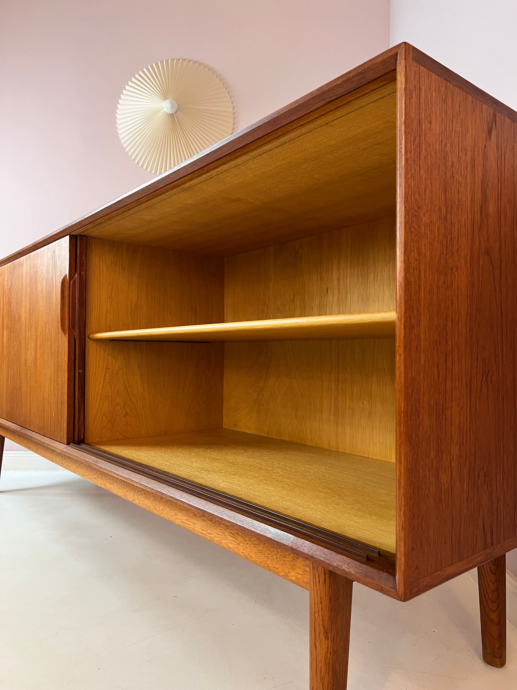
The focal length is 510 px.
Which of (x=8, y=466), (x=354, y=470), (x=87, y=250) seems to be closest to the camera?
(x=354, y=470)

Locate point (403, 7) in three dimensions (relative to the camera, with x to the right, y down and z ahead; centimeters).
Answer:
(50, -117, 175)

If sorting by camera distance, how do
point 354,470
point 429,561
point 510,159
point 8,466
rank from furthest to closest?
point 8,466, point 354,470, point 510,159, point 429,561

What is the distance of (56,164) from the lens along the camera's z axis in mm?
2176

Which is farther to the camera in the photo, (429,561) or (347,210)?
(347,210)

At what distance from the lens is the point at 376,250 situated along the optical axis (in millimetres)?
1149

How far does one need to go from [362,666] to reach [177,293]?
1.05 metres

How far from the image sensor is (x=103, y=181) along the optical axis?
2.17 m

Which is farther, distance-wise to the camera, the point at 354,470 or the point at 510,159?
the point at 354,470

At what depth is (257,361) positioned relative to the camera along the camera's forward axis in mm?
1476

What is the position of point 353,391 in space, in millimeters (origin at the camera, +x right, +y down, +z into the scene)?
(226, 111, 1202)

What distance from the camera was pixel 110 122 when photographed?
7.09 feet

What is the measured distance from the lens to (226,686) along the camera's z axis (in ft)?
2.52

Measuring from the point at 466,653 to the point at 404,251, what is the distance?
2.41ft

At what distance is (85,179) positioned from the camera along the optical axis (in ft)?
7.13

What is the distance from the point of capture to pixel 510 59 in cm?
101

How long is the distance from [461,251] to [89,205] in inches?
75.5

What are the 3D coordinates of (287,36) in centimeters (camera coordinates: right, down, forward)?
(12, -127, 208)

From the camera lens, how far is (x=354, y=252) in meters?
1.20

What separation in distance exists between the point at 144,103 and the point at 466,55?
1.38 m

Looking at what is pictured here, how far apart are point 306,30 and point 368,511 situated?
6.59 ft

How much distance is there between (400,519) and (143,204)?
0.79m

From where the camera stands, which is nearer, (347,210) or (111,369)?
(347,210)
